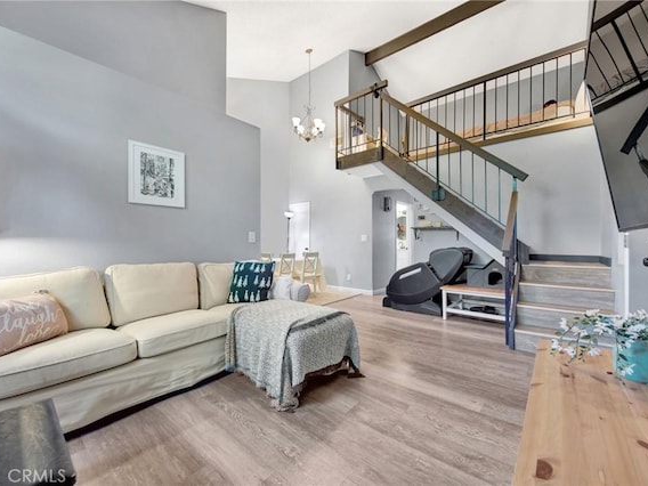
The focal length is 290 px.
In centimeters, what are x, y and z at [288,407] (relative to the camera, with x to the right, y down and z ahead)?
(-22, 105, 186)

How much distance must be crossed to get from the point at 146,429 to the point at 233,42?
5550mm

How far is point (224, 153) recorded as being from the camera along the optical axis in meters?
3.38

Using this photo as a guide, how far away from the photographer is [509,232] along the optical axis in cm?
275

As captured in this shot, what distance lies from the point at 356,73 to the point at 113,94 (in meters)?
4.72

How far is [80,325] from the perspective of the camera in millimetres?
2035

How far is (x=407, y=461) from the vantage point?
4.58 feet

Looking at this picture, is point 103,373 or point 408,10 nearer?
point 103,373

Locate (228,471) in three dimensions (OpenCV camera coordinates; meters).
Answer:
(-0.44, 1.07, 1.37)

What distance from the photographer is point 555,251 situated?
3.78m

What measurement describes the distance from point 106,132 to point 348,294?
441 cm

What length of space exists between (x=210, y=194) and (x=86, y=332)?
177 centimetres

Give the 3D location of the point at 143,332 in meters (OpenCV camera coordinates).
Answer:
(-1.20, 0.60, 1.97)

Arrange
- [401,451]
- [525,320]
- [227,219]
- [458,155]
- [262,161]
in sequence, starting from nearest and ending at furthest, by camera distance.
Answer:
1. [401,451]
2. [525,320]
3. [227,219]
4. [458,155]
5. [262,161]

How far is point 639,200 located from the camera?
1.13 metres

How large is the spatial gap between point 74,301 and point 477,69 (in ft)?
23.0

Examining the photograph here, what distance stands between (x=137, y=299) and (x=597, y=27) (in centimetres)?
312

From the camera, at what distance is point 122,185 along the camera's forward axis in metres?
2.60

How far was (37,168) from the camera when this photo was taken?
7.12 ft

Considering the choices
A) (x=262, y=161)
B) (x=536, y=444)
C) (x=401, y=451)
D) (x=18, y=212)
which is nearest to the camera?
(x=536, y=444)

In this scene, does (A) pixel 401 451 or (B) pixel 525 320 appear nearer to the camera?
(A) pixel 401 451

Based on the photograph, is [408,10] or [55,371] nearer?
[55,371]

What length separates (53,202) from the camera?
2.24 m
